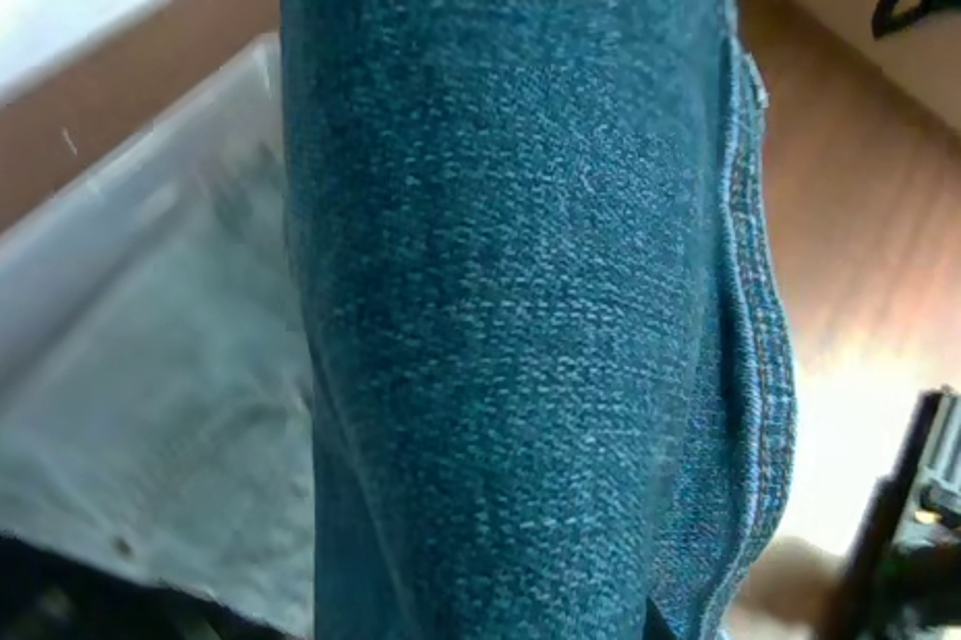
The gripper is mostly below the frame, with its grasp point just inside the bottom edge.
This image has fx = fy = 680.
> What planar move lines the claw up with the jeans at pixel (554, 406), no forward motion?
0.0 inches to the right, then 1.5 inches up
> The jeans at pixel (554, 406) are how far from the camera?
approximately 2.9 inches
